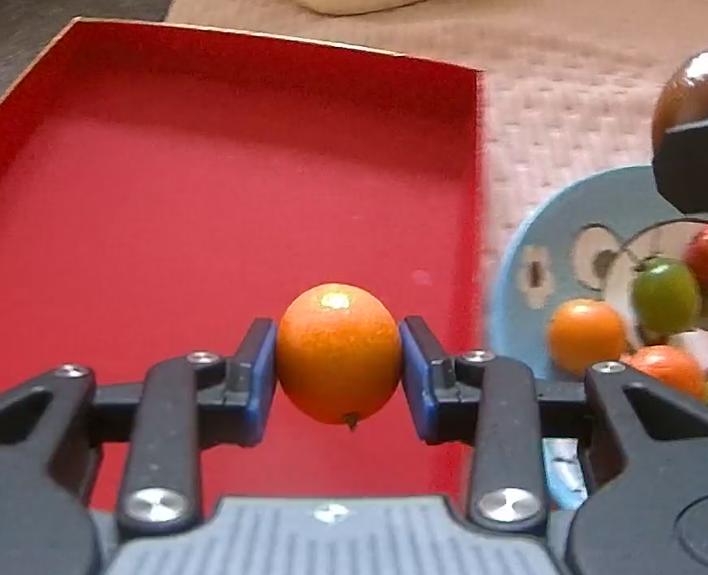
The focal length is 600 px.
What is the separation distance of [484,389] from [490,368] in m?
0.01

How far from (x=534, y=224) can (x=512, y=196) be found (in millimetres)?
46

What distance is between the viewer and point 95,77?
12.42 inches

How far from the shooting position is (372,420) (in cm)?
22.0

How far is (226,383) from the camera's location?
4.46 inches

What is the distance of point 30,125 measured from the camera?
0.28 meters

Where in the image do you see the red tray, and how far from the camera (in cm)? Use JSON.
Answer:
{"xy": [180, 190], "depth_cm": 27.6}

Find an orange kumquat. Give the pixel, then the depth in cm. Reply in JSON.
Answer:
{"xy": [338, 364], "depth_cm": 13.6}

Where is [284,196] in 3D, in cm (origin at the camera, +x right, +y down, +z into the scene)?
(-3.2, -4.2, 27.8)

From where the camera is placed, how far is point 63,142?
0.29 meters

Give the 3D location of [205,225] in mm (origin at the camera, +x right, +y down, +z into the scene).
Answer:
(-67, -27, 266)

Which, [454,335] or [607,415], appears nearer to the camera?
[607,415]

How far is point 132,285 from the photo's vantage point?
0.25m

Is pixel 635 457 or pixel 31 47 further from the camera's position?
pixel 31 47

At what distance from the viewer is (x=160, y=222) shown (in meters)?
0.27

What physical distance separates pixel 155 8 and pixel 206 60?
11.6 cm

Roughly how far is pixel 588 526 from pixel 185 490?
4.4 centimetres

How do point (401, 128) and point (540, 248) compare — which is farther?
point (401, 128)

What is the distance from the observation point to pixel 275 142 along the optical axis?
296 mm
